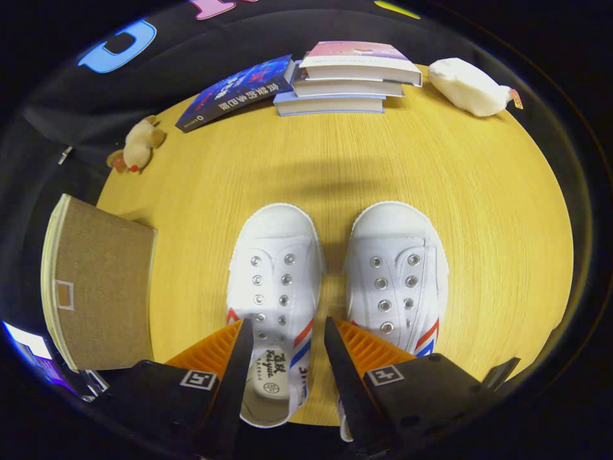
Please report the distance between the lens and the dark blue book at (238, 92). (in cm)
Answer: Approximately 26.8 centimeters
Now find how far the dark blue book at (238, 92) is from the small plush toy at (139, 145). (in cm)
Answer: Approximately 30.8 centimeters
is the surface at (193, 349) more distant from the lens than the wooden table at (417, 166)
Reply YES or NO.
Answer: NO
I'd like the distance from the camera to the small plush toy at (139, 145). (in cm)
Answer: Approximately 35.2 centimeters
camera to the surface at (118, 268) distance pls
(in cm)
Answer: Approximately 19.7 centimeters
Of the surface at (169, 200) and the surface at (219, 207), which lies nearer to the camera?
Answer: The surface at (219, 207)
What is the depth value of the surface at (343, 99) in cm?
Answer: Approximately 24.3 centimeters
